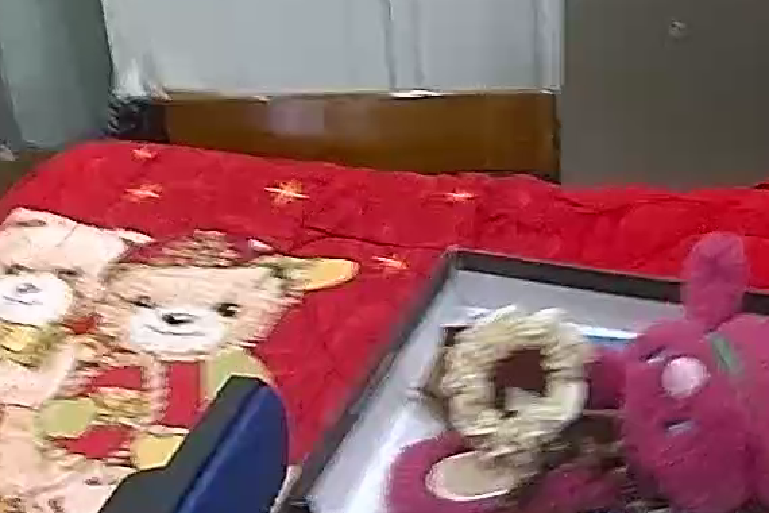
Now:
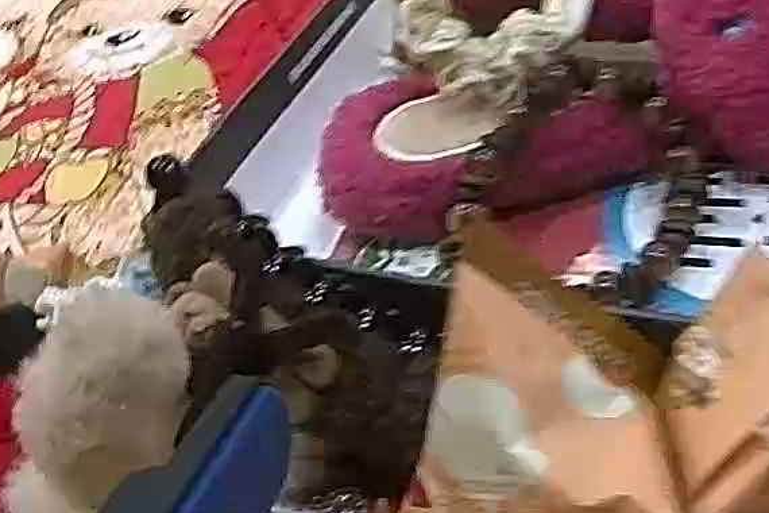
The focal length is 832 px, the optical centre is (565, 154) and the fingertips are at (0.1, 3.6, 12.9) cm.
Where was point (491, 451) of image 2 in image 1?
out of view
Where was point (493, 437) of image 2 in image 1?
out of view
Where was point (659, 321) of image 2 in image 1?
out of view
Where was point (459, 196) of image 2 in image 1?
out of view
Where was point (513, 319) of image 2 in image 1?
out of view
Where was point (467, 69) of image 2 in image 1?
[499, 445]
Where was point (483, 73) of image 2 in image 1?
[509, 447]
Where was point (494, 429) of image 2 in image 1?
out of view
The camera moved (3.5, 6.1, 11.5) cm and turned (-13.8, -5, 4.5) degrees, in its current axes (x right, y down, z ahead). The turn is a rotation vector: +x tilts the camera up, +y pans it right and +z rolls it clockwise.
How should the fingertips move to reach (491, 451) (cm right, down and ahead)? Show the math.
Match in image 1: out of view, so can't triangulate
Depth by eye: about 12.3 cm
Right of the camera: about -1.1 cm
Down from the camera: about 4.6 cm
From the fingertips = (right, down, depth) - fingertips = (-1.1, 4.6, 12.3) - (0.1, 3.6, 12.9) = (-1.2, 1.0, -0.6) cm
Between the fingers? yes
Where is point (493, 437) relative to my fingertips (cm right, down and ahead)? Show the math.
Match in image 1: out of view, so can't triangulate
Depth by eye: about 12.3 cm
Right of the camera: about -1.1 cm
Down from the camera: about 4.4 cm
From the fingertips = (right, down, depth) - fingertips = (-1.1, 4.4, 12.3) - (0.1, 3.6, 12.9) = (-1.2, 0.8, -0.6) cm
Between the fingers? yes
